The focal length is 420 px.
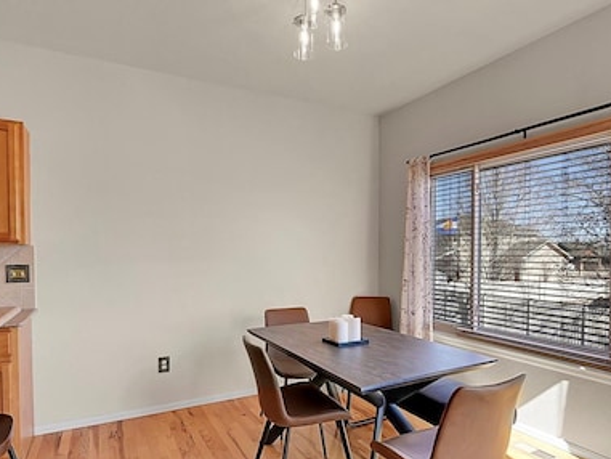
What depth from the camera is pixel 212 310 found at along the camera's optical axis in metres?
3.53

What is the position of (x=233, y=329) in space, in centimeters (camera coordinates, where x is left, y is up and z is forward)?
(61, -87, 360)

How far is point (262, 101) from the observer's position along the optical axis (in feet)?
12.5

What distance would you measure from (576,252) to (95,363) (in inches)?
134

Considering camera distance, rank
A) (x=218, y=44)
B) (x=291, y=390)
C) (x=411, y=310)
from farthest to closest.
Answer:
(x=411, y=310), (x=218, y=44), (x=291, y=390)

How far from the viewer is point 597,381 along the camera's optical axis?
2273 mm

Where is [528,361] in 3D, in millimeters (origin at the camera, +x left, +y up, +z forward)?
(-1514, -900, 2676)

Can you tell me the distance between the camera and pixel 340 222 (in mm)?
4138

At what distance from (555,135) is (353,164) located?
197 cm

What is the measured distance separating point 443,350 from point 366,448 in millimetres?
920

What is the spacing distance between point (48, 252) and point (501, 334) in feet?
10.9

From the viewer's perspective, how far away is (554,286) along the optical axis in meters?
2.63

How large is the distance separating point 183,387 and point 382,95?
3014mm

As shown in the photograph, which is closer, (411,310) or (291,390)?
(291,390)

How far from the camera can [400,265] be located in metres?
4.00

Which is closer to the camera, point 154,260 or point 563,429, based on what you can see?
point 563,429

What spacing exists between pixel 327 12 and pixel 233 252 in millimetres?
2060

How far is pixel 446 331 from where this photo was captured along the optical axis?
3458 millimetres

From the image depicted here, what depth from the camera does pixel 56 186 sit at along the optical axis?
10.2ft

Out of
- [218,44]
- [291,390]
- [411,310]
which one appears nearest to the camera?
[291,390]

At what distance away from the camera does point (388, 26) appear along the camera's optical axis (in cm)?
268

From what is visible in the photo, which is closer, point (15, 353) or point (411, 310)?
point (15, 353)

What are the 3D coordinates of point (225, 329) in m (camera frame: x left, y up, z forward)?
(0.67, -0.87, 3.57)
